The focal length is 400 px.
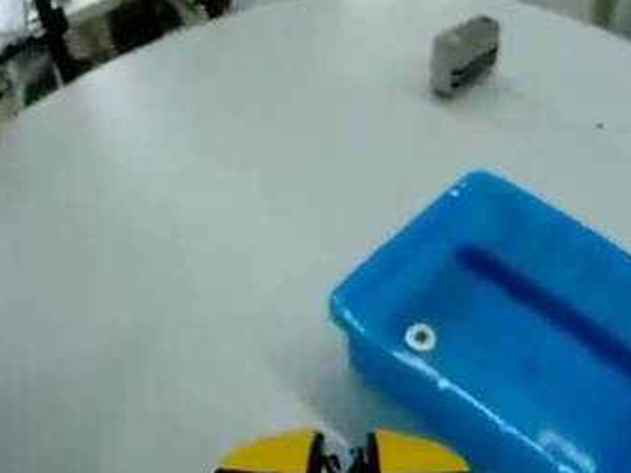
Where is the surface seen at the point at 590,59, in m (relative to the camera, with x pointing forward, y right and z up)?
(0.481, 0.436, 0.289)

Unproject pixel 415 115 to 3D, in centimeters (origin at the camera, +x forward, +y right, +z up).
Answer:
(35.1, 9.2, 11.3)

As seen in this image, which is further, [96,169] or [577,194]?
[96,169]

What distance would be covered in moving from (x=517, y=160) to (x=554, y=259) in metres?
0.135

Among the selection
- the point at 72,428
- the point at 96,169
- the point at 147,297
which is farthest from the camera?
the point at 96,169

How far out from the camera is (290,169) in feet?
1.000

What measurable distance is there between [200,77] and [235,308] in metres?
0.356

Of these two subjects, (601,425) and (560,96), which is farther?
(560,96)

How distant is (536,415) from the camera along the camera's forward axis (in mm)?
157

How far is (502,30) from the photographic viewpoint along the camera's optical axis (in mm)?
548

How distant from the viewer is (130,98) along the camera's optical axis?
1.460 ft

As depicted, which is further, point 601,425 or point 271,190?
point 271,190

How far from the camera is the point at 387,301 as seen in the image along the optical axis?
18.9 cm

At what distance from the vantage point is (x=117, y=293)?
0.233 meters

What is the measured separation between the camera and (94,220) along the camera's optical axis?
0.937 ft

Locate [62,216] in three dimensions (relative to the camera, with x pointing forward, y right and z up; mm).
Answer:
(295, -219, 17)

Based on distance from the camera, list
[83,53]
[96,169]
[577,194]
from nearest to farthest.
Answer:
[577,194], [96,169], [83,53]

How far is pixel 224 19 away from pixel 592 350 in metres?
0.762

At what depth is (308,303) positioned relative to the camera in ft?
0.719

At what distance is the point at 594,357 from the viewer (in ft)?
0.562

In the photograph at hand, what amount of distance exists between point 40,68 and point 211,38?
148.8cm

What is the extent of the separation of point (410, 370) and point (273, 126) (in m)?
0.275

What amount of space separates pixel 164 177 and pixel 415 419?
10.39 inches
